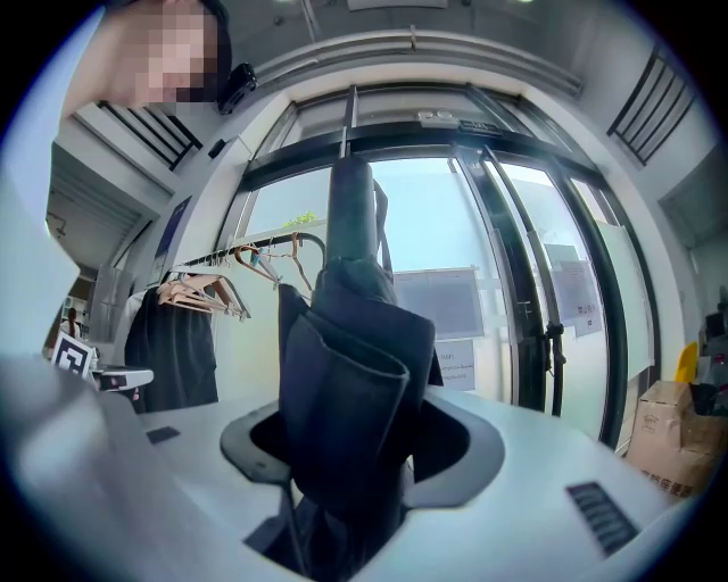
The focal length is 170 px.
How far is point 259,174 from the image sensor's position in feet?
3.66

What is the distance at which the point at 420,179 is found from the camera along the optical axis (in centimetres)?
88.6

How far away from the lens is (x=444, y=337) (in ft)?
2.14

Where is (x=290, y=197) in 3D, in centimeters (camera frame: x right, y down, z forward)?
(-53.9, -71.0, 109.9)

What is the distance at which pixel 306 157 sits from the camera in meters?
1.05

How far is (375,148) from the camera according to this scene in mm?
1007

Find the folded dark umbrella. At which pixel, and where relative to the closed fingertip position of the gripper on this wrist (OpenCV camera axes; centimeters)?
(355, 391), offset (0.4, -1.7, -4.9)

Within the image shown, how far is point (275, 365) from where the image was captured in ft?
2.50

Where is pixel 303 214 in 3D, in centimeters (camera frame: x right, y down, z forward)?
(-39.7, -51.9, 101.8)

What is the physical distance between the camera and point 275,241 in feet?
1.67

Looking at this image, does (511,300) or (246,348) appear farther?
(246,348)

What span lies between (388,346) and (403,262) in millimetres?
734

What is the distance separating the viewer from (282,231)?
97.3 cm

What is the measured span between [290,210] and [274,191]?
35.1 centimetres

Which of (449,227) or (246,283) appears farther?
(246,283)

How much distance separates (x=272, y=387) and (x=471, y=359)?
925mm

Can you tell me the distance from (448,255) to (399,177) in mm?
581

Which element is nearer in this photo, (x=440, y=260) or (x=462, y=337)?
(x=462, y=337)
